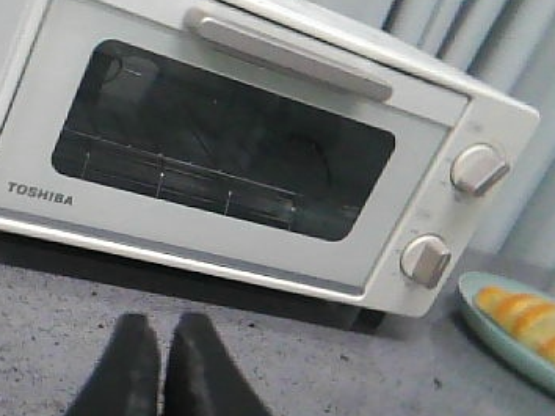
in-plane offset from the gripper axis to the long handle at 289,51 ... 3.0 in right; 1.2 in down.
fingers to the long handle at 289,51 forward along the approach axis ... 13.3 in.
